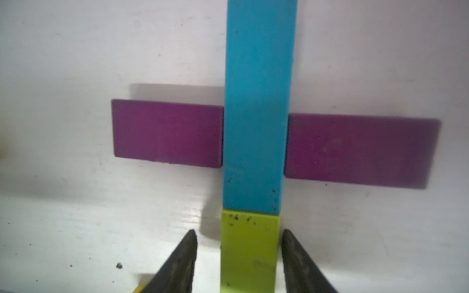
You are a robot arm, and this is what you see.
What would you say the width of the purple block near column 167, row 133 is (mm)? 26 millimetres
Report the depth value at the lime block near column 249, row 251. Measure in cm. 7.9 centimetres
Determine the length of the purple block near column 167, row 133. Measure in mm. 53 millimetres
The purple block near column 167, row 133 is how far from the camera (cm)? 7.6 centimetres
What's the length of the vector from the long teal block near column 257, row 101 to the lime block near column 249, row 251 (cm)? 6.5 centimetres
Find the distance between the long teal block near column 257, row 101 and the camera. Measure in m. 0.068 metres
